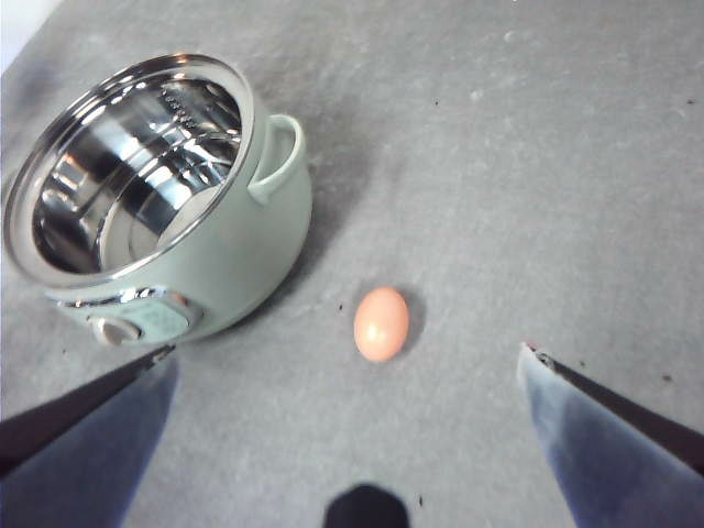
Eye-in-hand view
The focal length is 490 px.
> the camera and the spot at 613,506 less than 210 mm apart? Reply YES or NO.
YES
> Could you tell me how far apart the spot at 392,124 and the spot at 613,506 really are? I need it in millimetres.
460 mm
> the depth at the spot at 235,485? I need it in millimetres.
386 mm
